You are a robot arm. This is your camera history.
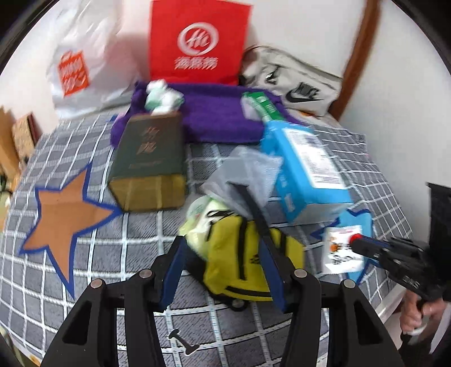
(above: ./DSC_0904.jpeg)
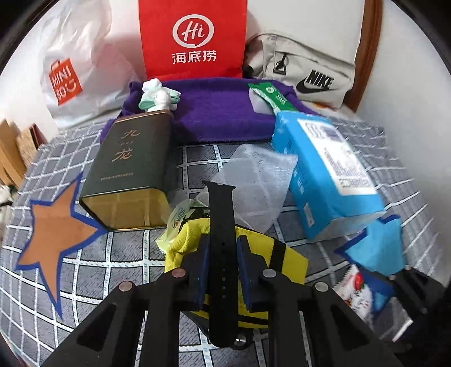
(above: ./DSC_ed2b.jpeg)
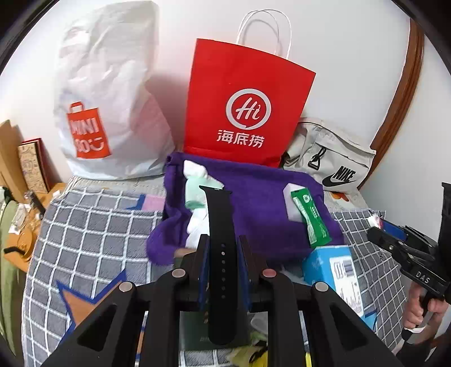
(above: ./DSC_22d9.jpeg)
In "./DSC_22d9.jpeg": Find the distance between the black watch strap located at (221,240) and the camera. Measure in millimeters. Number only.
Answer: 118
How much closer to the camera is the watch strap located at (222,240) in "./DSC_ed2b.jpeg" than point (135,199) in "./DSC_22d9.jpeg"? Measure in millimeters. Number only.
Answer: 175
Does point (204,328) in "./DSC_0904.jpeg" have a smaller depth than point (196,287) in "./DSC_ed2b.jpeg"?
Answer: no
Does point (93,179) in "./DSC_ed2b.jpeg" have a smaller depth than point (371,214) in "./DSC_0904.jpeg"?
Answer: yes
